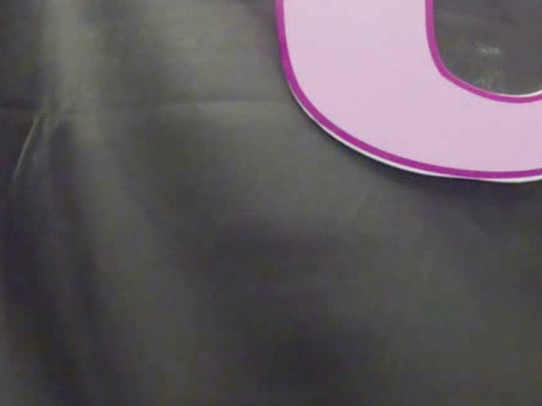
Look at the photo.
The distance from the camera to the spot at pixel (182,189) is 26.5 cm.
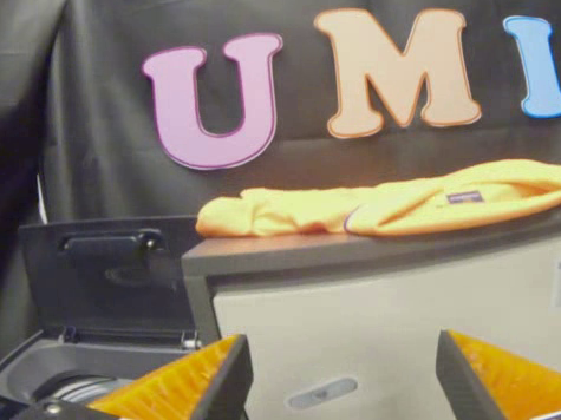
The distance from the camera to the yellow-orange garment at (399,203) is 25.3 cm.
